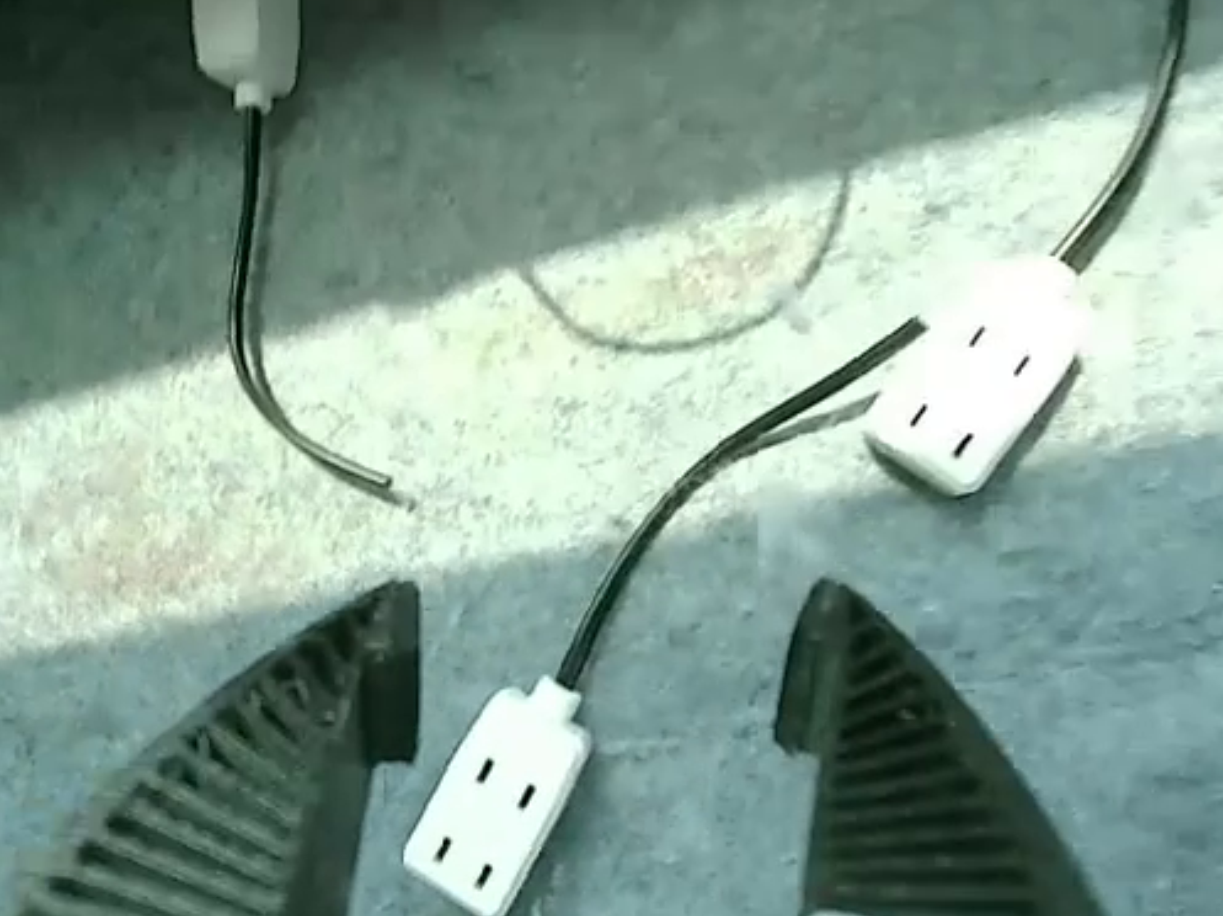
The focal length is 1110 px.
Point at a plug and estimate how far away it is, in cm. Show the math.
Location: (513, 771)
Opposite edges: (447, 895), (560, 684)
Apparent size = √((560 − 447)² + (895 − 684)²) = 239 px
True size ≈ 5.7 cm
Distance from the camera = focal length × true size / apparent size = 1110 × 5.7 / 239 = 26.5 cm
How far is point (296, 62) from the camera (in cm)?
32.7
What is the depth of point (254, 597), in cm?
31.6
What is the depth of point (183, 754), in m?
0.097
